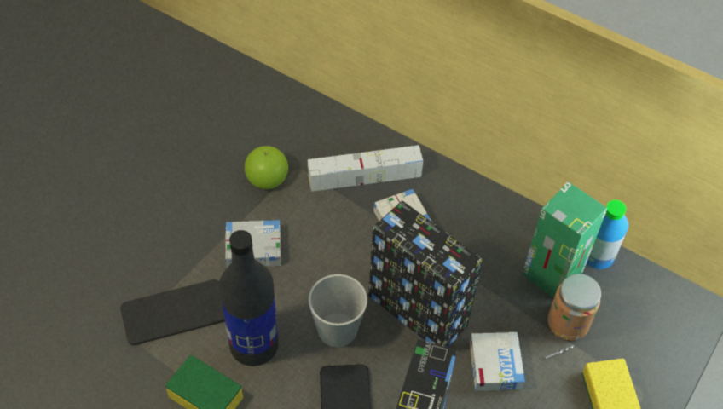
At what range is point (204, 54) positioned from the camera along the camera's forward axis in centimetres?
197.6

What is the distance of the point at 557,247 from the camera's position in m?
1.595

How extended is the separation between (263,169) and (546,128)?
0.548 m

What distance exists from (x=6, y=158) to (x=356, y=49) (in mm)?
703

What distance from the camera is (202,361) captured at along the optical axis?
1569 millimetres

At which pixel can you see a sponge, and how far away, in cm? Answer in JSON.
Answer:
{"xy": [203, 387], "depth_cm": 154.5}

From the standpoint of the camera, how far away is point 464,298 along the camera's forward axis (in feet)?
5.056

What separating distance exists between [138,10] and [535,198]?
2.839 ft

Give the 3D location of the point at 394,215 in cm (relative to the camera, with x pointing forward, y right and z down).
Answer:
(153.3, 4.8, 1.6)

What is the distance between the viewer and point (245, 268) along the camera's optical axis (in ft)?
4.652

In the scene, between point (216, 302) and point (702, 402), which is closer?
point (216, 302)

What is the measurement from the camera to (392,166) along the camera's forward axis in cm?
178.3

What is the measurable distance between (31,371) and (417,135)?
3.085 ft

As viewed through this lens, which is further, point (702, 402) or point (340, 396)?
point (702, 402)

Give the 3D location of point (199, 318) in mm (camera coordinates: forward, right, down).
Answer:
(1647, -255, 179)

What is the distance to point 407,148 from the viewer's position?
70.86 inches

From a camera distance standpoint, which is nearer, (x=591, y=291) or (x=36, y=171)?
(x=591, y=291)

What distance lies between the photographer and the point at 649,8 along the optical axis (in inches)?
131.20
